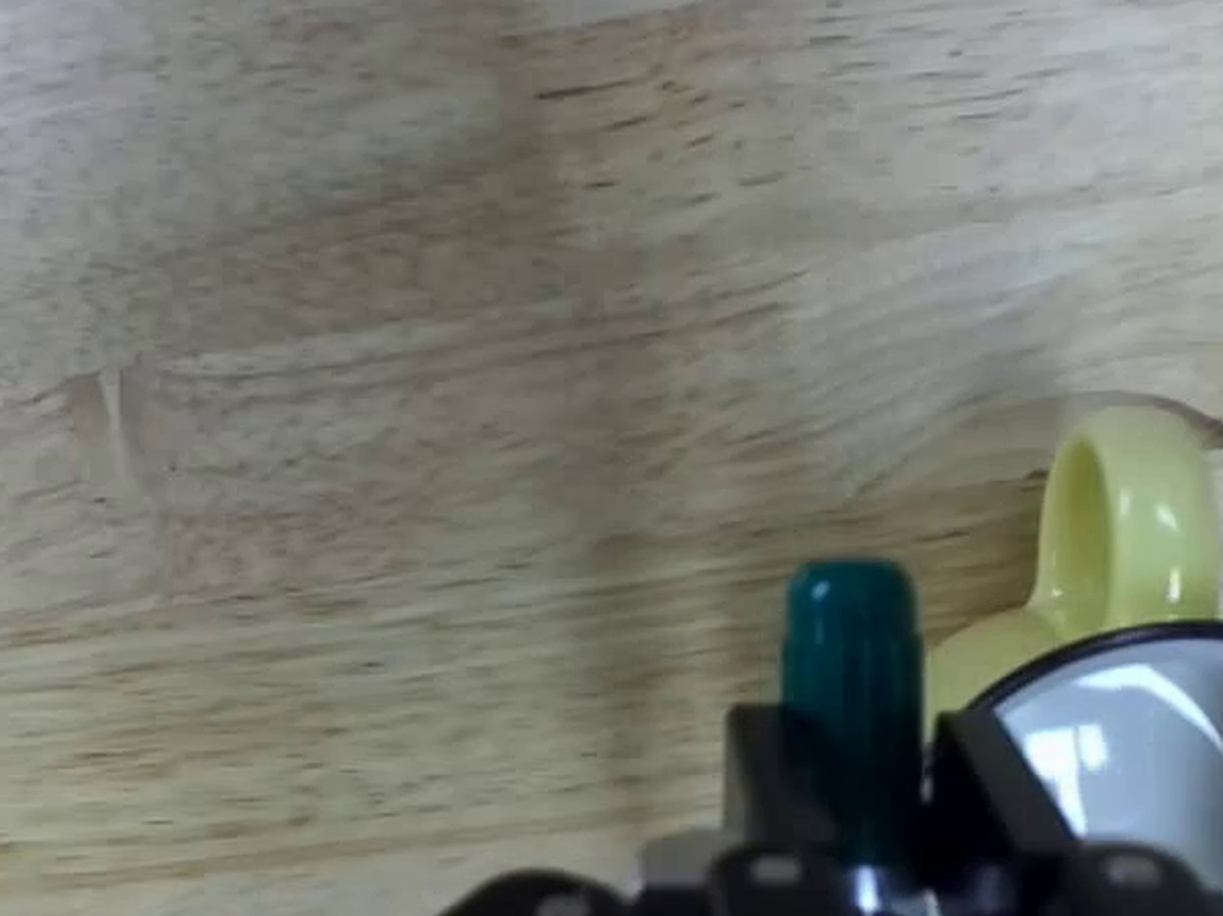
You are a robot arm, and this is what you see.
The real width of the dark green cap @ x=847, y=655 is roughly 1.4 centimeters.
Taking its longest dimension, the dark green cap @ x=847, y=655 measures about 3.5 centimeters.
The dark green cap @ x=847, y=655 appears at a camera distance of 17.0 centimeters.
